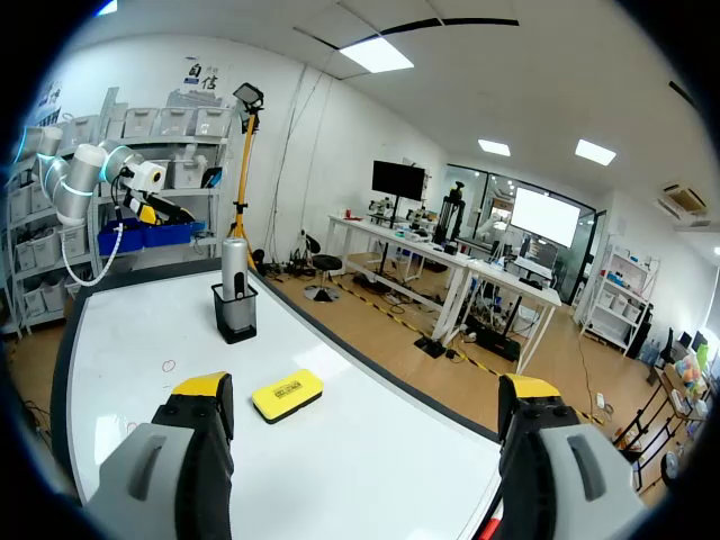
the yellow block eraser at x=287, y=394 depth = 1ft
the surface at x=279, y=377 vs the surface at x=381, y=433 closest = the surface at x=381, y=433
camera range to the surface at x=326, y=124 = 8ft
